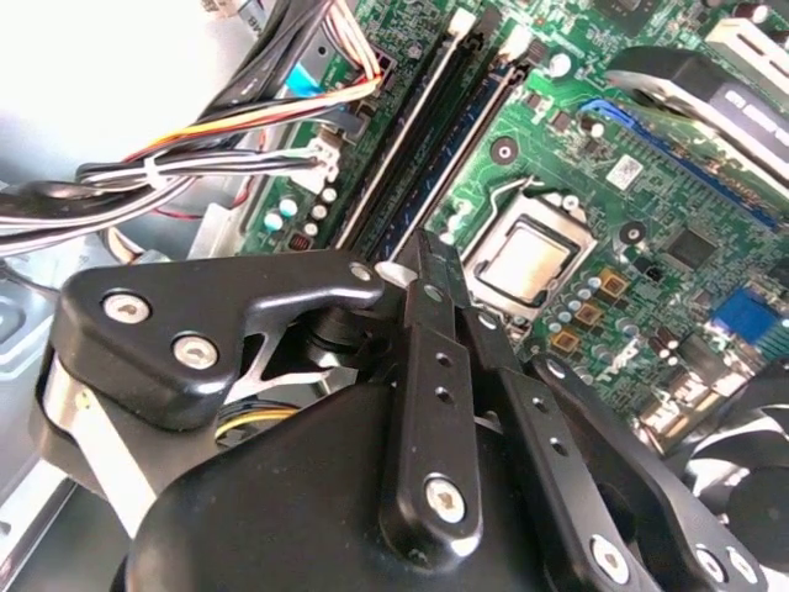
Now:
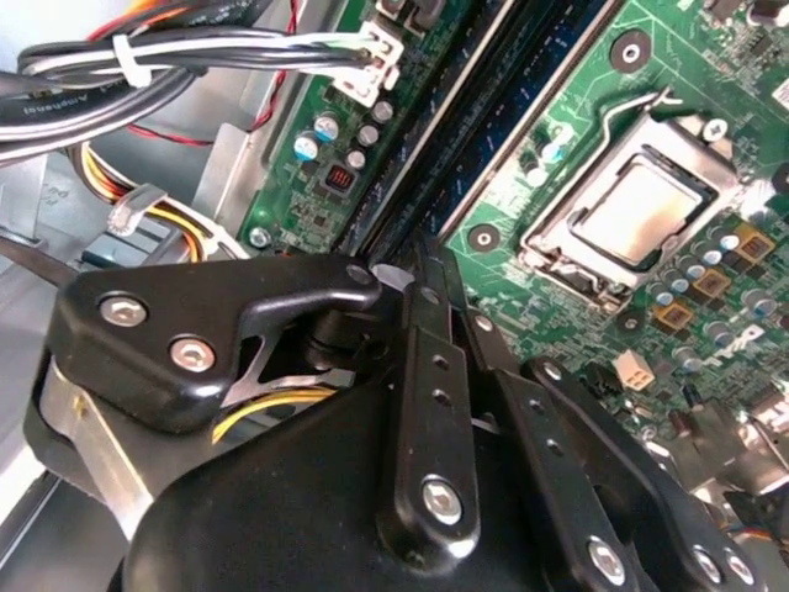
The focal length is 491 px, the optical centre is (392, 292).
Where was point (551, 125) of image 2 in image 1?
[455, 201]
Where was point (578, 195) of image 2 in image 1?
[480, 251]
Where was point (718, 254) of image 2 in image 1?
[588, 292]
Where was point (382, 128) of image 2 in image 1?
[330, 206]
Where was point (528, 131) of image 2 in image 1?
[437, 206]
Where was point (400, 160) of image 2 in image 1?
[341, 229]
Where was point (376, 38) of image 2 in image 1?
[320, 149]
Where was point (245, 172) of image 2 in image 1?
[227, 239]
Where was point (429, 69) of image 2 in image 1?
[363, 164]
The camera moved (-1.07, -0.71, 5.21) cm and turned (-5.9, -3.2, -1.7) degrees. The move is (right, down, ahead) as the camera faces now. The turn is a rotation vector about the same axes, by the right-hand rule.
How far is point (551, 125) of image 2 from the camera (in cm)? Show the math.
In image 1: (455, 201)
Lens distortion: small
Corrected for the turn = (455, 201) rotated by (5.9, 3.2, 1.7) degrees = (489, 149)
Shift in x = 489 - 551 = -62 px
Pixels from centre = 489 - 392 = 97 px
Depth = (focal length × move right - pixels from centre × move ahead) / shift = (491 × (-1.07) - 97 × 5.21) / (-62) = (-525.37 - 505.37) / (-62) = -1030.74 / (-62) = 16.6 cm
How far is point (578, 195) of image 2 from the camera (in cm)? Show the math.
In image 1: (480, 251)
Lens distortion: small
Corrected for the turn = (480, 251) rotated by (5.9, 3.2, 1.7) degrees = (512, 202)
Shift in x = 512 - 578 = -66 px
Pixels from centre = 512 - 392 = 120 px
Depth = (focal length × move right - pixels from centre × move ahead) / shift = (491 × (-1.07) - 120 × 5.21) / (-66) = (-525.37 - 625.2) / (-66) = -1150.57 / (-66) = 17.4 cm
